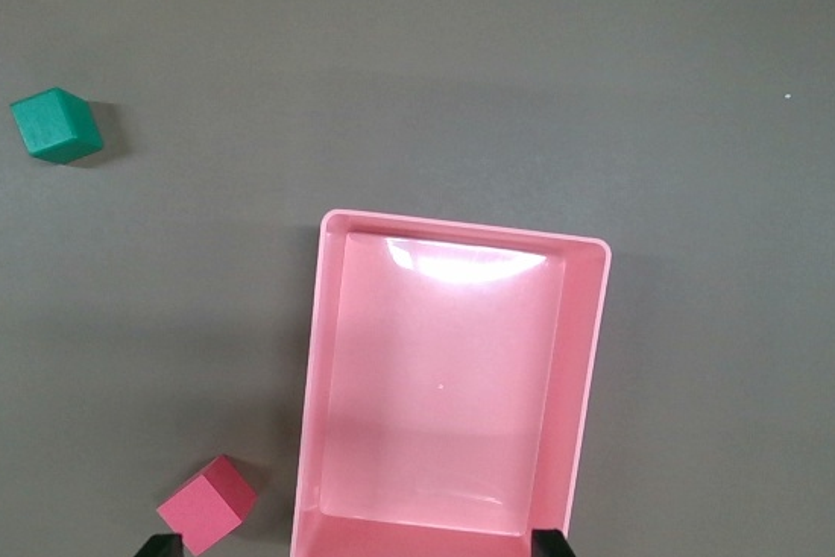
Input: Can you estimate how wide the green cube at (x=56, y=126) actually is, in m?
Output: 0.065 meters.
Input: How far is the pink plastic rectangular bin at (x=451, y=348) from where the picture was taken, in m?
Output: 0.589 meters.
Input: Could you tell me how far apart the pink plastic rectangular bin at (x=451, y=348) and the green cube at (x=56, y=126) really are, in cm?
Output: 42.0 centimeters.
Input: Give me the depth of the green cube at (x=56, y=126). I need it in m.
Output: 0.528 meters.
